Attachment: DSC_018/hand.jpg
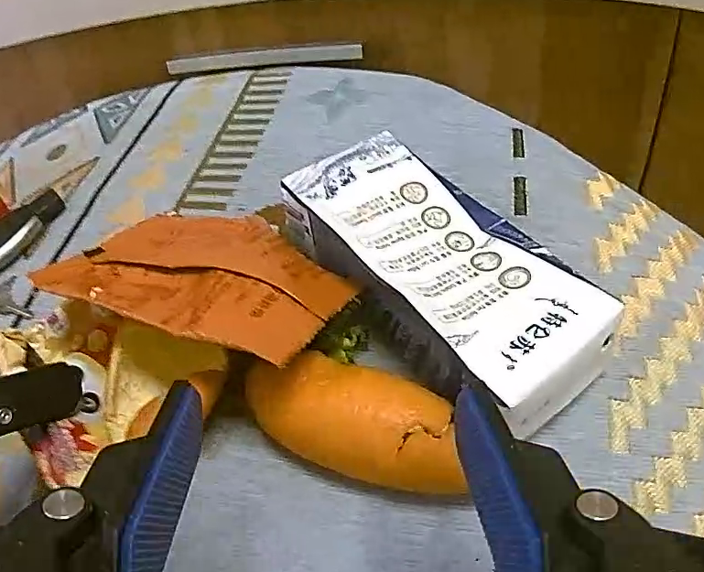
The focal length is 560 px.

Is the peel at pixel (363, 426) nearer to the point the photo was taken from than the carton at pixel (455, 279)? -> yep
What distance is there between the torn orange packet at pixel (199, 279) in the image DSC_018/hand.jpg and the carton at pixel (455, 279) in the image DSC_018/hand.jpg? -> roughly 3.4 in
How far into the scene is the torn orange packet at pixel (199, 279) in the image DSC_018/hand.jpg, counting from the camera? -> roughly 7.3 in
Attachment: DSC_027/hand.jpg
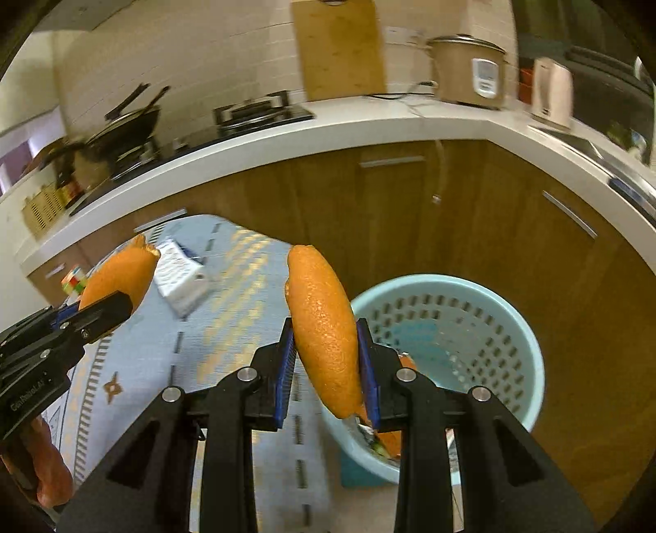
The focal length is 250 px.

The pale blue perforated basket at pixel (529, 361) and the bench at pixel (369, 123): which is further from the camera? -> the bench
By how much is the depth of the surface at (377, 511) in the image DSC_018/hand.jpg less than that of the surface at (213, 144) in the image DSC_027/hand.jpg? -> 10.4 in
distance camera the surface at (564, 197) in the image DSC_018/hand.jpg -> roughly 9.8 in
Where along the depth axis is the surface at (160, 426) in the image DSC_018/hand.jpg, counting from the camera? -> roughly 3.9 in
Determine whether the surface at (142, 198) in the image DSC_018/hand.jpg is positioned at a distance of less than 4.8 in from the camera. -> nope
